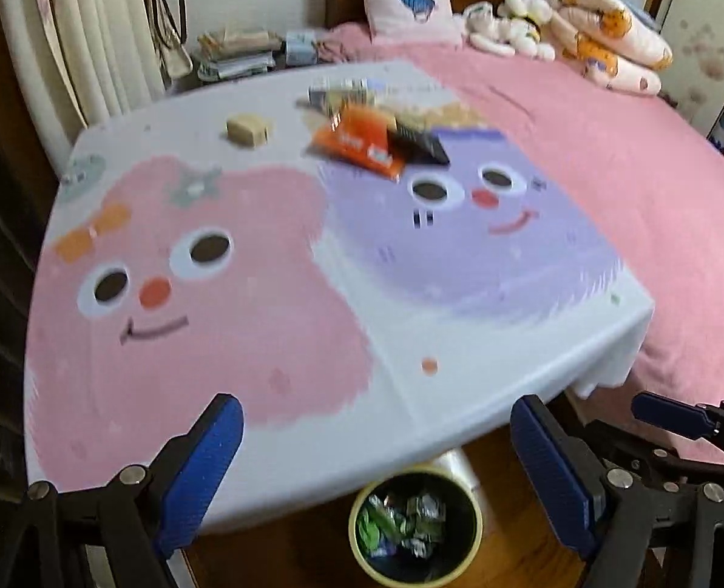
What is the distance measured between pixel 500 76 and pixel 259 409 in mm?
1209

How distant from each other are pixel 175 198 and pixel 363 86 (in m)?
0.31

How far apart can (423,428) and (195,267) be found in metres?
0.25

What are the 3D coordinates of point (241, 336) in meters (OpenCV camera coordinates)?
(-0.097, 0.034, 0.291)

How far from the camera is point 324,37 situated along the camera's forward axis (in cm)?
108.8

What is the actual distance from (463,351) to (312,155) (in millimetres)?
295

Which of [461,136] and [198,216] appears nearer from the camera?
[198,216]

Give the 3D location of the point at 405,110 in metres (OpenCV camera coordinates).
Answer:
(0.065, -0.279, 0.520)

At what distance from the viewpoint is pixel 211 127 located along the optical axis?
0.47 metres

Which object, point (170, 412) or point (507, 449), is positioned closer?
point (170, 412)

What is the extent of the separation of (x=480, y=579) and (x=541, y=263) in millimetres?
789

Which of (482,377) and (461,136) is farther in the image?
(461,136)

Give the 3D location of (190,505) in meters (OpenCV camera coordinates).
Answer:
(-0.042, 0.051, 0.074)

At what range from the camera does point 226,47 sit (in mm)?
928

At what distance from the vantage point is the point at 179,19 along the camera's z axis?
0.83 m

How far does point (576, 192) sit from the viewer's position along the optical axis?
2.181 ft

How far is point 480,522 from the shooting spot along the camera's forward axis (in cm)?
55.7

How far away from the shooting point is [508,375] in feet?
0.93

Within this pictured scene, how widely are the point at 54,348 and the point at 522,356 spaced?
431 mm

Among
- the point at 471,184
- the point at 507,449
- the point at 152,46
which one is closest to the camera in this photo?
the point at 471,184

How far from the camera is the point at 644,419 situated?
172 mm

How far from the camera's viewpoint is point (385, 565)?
0.61 m

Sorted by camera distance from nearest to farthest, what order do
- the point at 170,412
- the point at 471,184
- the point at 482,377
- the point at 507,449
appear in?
the point at 170,412 → the point at 482,377 → the point at 471,184 → the point at 507,449
